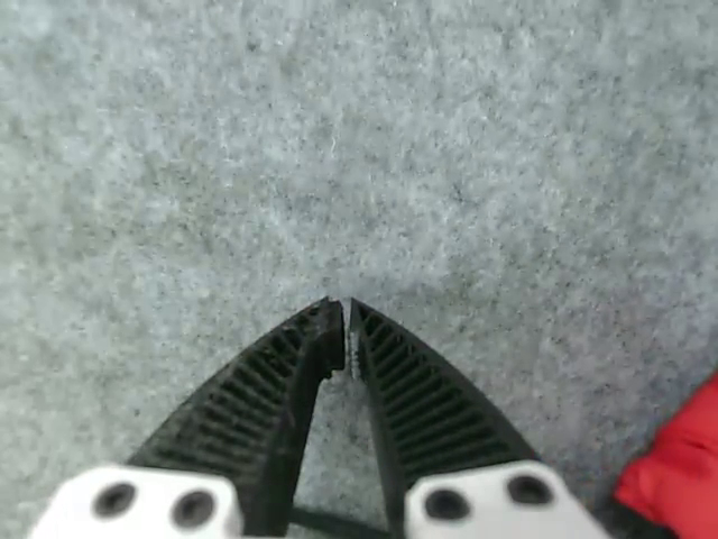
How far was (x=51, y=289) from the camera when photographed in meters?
0.129

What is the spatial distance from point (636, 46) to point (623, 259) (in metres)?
0.059

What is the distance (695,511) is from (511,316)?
2.28 inches

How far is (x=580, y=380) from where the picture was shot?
0.143 meters

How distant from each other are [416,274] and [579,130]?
0.196ft

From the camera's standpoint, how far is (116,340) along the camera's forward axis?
0.428ft

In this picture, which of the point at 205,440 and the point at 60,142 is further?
the point at 60,142

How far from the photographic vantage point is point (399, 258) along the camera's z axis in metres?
0.137

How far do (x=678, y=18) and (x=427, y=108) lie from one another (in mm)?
76

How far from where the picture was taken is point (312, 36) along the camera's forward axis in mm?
132

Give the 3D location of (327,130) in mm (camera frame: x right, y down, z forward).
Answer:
(-7, -34, 133)

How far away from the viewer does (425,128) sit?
136 millimetres

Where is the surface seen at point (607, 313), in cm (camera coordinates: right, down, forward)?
(7.1, 1.4, 14.3)

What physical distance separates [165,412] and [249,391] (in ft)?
0.164

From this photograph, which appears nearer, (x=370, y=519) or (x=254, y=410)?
(x=254, y=410)

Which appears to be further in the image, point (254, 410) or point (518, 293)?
point (518, 293)

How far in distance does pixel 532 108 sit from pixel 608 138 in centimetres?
2.3

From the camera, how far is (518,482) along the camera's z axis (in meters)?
0.076

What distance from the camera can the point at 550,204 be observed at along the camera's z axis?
140 millimetres

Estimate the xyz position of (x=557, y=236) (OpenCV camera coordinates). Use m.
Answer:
(0.056, -0.007, 0.141)

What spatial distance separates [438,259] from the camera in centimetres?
13.8
